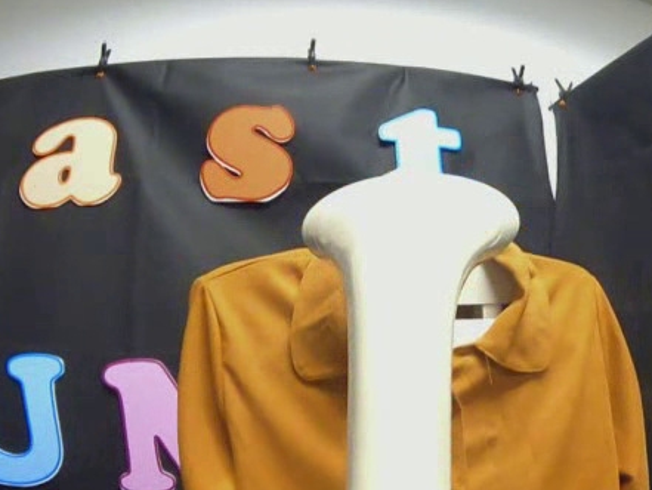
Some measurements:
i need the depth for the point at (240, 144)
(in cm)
104 cm.
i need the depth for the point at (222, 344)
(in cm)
39 cm.
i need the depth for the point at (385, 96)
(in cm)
116 cm.
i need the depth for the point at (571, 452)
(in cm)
36 cm.
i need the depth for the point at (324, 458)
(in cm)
35 cm.
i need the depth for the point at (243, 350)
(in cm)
39 cm.
